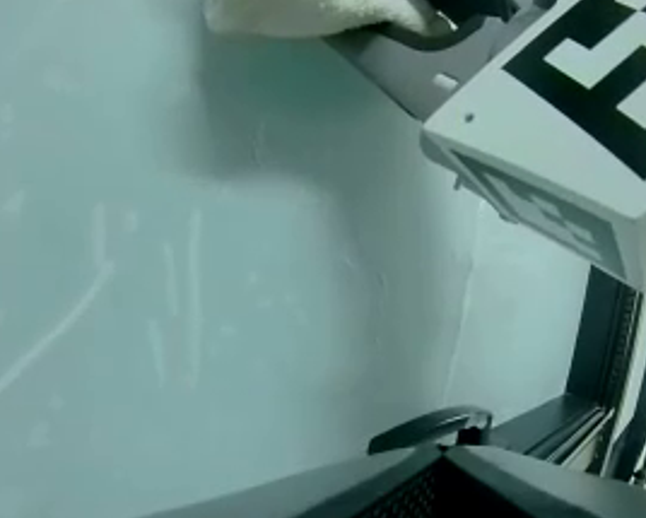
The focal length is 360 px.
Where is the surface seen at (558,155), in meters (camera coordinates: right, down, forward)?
(0.059, -0.028, 0.078)

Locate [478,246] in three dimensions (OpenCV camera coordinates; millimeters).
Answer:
(136, -12, 301)

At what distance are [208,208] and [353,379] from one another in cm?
13.9

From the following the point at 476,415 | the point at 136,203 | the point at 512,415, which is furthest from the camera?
the point at 512,415

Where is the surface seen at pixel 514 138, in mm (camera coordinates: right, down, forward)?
(51, -35, 88)

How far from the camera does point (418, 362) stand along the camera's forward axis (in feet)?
0.893

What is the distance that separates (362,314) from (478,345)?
0.155m

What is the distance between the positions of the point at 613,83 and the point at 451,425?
0.228 m

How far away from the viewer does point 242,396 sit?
7.73 inches

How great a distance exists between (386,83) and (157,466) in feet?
0.697

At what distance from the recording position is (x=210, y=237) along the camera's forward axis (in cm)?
18.1

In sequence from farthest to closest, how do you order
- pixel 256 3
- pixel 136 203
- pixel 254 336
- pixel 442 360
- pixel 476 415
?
pixel 442 360 → pixel 476 415 → pixel 254 336 → pixel 136 203 → pixel 256 3

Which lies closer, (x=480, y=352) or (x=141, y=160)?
(x=141, y=160)

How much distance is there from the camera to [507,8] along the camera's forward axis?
11.9 cm

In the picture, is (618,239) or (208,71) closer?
(618,239)

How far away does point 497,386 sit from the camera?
1.167 ft

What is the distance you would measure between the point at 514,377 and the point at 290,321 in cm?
31.5

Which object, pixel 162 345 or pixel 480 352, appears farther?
pixel 480 352

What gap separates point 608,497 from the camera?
44 mm

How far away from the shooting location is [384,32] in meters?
0.149

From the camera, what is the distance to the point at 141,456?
16.9 centimetres

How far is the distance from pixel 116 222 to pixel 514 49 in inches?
6.55

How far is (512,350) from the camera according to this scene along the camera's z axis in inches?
14.37
